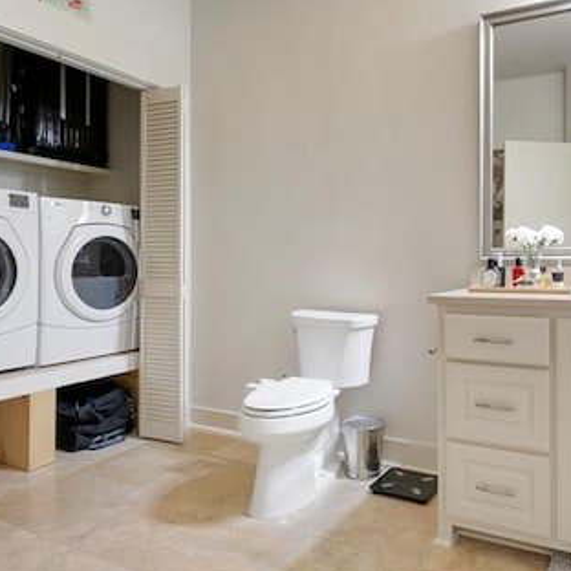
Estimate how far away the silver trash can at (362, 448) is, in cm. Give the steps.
Edges: (362, 415), (362, 480)
Real span: about 29.7 cm
Span in the image = 480 - 415 = 65 px
Focal length: about 530 px
Distance from the camera = focal length * real span / span in the image = 530 * 29.7 / 65 = 242.2 cm
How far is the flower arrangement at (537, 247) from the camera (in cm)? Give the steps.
Edges: (504, 241), (563, 241)
Real span: about 23.8 cm
Span in the image = 563 - 504 = 59 px
Distance from the camera = focal length * real span / span in the image = 530 * 23.8 / 59 = 213.8 cm
